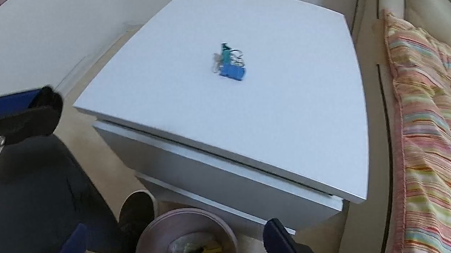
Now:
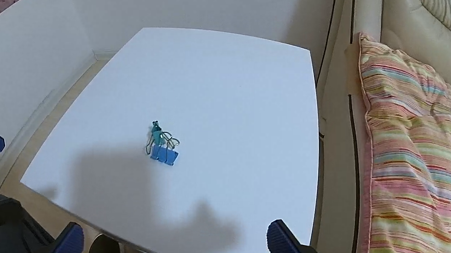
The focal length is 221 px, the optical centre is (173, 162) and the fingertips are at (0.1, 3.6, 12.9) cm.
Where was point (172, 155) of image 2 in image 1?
[241, 71]
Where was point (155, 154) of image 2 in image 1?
[224, 70]
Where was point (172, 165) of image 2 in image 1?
[241, 81]
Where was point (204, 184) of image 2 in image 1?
[273, 98]
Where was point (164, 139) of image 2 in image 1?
[234, 57]
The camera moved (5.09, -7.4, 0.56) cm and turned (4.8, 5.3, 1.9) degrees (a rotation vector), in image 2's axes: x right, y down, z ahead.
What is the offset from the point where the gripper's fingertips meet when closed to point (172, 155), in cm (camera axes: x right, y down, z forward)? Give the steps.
Same point in image 1: (241, 71)
Lens distortion: too large to triangulate
Depth ≈ 22.6 cm
Right of the camera = (x - centre x) × depth / focal length = (172 - 173) × 22.6 / 221 = -0.1 cm
Down from the camera = (y - centre y) × depth / focal length = (155 - 162) × 22.6 / 221 = -0.7 cm
Offset = (right, down, depth) - fingertips = (-0.1, -0.7, 22.6) - (0.1, 3.6, 12.9) = (-0.2, -4.3, 9.7) cm
Between the fingers? no
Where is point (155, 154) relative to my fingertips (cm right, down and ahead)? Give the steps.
Same point in image 1: (224, 70)
Lens distortion: too large to triangulate
Depth ≈ 23.2 cm
Right of the camera = (x - centre x) × depth / focal length = (155 - 173) × 23.2 / 221 = -1.9 cm
Down from the camera = (y - centre y) × depth / focal length = (154 - 162) × 23.2 / 221 = -0.8 cm
Offset = (right, down, depth) - fingertips = (-1.9, -0.8, 23.2) - (0.1, 3.6, 12.9) = (-2.0, -4.4, 10.3) cm
Between the fingers? no
